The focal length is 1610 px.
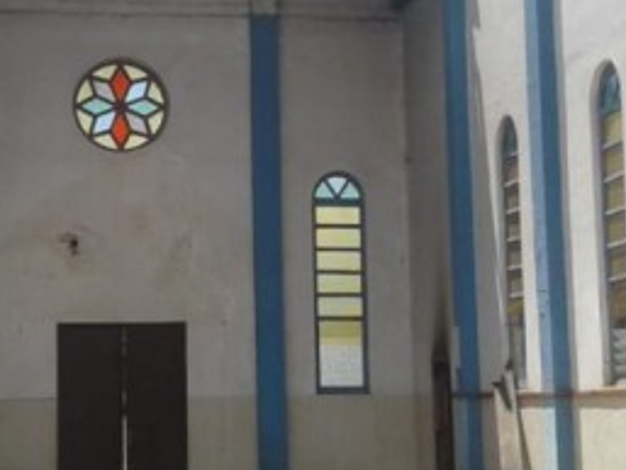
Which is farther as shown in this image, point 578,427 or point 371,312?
point 371,312

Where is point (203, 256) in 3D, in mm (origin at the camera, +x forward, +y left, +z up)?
(18720, 1275, -253)

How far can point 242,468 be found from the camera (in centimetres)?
1855

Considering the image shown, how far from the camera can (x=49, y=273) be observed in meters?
18.3

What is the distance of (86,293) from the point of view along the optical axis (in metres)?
18.5

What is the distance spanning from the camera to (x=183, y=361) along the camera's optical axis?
18636mm

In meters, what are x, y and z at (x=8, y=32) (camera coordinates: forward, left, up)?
(18.46, 3.52, 2.34)

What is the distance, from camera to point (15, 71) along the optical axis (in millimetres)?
18440

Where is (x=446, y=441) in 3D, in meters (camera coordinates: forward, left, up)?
(17.82, -1.47, -2.27)

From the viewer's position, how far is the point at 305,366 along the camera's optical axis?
1877 cm

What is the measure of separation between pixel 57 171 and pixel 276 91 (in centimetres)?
273

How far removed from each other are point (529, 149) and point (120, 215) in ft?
18.3

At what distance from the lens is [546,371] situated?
14487mm

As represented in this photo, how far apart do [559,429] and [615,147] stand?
2.58m

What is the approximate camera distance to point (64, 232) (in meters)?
18.4

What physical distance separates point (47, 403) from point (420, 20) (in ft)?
20.0

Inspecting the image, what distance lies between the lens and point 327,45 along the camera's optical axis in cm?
1921

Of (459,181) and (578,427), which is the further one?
(459,181)

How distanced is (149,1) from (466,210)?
477 cm

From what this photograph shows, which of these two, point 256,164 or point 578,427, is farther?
point 256,164

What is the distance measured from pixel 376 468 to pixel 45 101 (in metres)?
5.72
